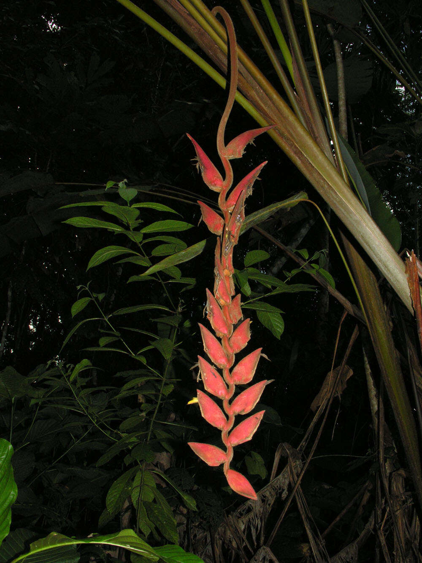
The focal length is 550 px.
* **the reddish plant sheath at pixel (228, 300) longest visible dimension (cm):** 80.0
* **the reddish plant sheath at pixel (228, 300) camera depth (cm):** 90.9
